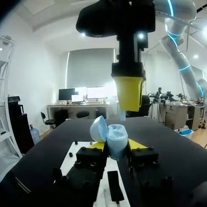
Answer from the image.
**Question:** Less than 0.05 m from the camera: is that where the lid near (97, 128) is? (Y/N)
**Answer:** N.

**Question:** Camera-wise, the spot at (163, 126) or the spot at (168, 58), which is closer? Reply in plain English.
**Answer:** Pretty sure it's the spot at (163, 126).

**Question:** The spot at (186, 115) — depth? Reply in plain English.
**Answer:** Looks like 1.25 m.

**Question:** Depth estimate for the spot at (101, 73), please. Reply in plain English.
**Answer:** It's roughly 2.63 m from the lens.

